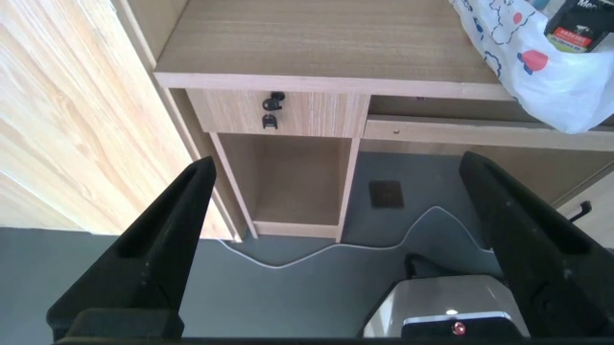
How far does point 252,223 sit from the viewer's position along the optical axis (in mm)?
961

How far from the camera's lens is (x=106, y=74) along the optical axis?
45.8 cm

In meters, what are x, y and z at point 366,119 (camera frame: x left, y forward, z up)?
(-0.102, 0.534, 0.102)

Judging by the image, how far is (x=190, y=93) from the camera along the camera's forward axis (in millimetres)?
496

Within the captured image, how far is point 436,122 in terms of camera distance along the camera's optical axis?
1.746 feet

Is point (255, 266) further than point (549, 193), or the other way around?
point (255, 266)

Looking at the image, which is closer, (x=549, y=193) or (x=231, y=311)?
(x=549, y=193)

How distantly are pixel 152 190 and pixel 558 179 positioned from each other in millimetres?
962

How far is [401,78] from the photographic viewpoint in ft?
1.45

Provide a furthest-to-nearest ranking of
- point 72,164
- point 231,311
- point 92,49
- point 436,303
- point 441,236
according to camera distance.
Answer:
1. point 441,236
2. point 231,311
3. point 436,303
4. point 72,164
5. point 92,49

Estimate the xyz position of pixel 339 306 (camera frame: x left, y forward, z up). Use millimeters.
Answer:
(-101, 953, -385)

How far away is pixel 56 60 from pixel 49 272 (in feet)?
2.88

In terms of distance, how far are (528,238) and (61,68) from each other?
0.59 meters

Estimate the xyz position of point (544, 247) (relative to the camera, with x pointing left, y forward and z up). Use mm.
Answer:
(-64, 84, -18)

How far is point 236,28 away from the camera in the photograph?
0.50 meters

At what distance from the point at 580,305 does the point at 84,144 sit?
0.73 metres

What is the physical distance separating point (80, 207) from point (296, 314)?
2.217ft

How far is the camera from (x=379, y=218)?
1.10 meters

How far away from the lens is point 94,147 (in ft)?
2.00

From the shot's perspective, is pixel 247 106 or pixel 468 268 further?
pixel 468 268

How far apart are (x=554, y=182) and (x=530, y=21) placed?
1.900 ft

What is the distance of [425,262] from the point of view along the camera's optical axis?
1.02 meters

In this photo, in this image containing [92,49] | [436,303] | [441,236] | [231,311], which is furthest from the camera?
[441,236]
